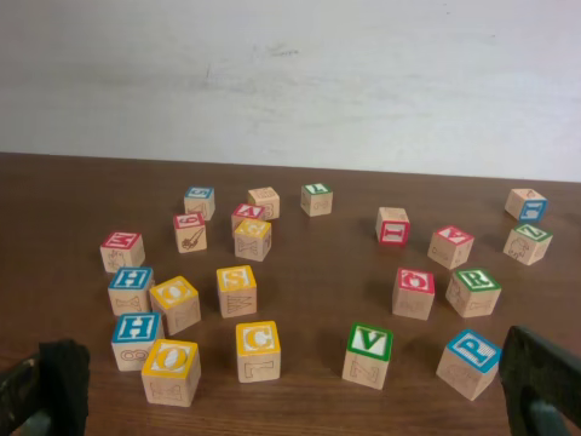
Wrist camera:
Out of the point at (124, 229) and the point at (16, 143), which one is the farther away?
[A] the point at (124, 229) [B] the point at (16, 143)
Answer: B
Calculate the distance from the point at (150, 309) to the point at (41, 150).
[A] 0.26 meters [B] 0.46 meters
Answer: B
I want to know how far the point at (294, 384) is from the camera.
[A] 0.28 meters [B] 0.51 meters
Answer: A
